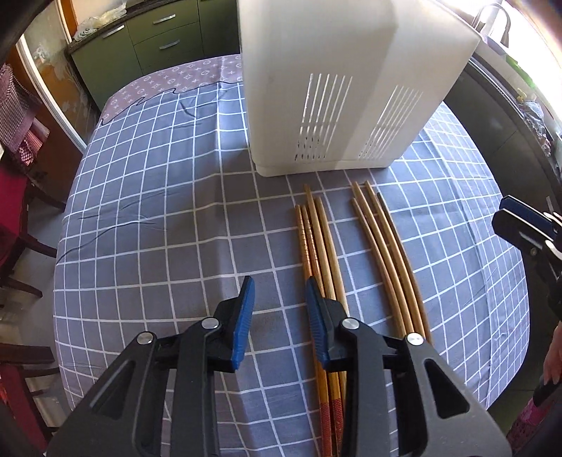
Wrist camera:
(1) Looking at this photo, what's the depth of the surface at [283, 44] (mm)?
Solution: 68mm
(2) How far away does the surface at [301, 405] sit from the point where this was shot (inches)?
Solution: 4.4in
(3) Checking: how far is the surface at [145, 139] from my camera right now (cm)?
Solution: 18.8cm
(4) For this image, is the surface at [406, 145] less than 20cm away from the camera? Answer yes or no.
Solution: yes
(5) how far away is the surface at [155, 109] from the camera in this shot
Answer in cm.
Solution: 20.7cm
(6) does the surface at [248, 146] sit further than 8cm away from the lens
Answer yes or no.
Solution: yes
